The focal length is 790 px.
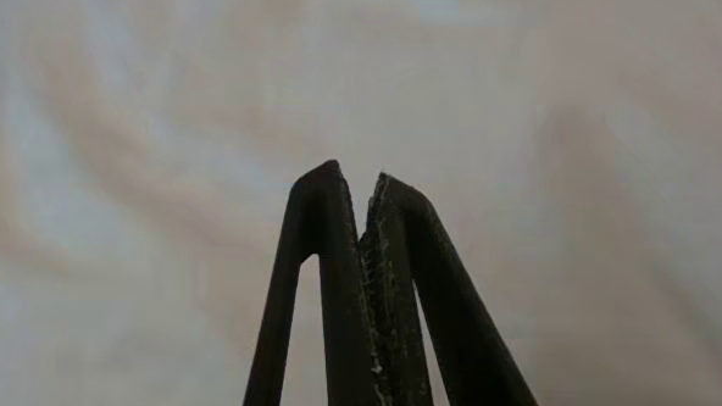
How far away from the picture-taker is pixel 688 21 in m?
0.241

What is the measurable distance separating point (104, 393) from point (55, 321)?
4.9 cm

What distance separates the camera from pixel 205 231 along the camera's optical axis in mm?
278

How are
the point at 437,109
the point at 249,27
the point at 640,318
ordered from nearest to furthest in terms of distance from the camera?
the point at 640,318 → the point at 437,109 → the point at 249,27

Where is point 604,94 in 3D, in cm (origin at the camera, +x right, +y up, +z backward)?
(7.1, 3.2, -23.8)

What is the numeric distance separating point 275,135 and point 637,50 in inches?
4.83

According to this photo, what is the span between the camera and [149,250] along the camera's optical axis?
0.290 meters

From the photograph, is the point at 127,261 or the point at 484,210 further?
the point at 127,261

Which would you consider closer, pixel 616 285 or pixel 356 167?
pixel 616 285

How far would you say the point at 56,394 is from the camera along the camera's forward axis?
0.955 feet

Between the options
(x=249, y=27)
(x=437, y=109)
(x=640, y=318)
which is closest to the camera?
(x=640, y=318)

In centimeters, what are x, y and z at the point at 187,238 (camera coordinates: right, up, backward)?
(-6.4, -1.3, -28.2)

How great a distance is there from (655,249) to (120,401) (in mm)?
183

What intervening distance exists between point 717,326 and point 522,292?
5.0 centimetres

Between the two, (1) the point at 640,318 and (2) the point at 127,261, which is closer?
(1) the point at 640,318

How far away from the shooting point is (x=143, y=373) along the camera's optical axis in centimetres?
26.8

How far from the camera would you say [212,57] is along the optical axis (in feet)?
1.058

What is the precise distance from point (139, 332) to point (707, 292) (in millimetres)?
185

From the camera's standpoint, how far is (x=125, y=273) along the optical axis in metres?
0.293

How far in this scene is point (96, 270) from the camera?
304 millimetres

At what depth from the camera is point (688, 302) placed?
211 mm

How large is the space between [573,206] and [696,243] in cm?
3.3

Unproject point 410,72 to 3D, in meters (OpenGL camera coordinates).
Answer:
(0.016, 0.043, -0.268)
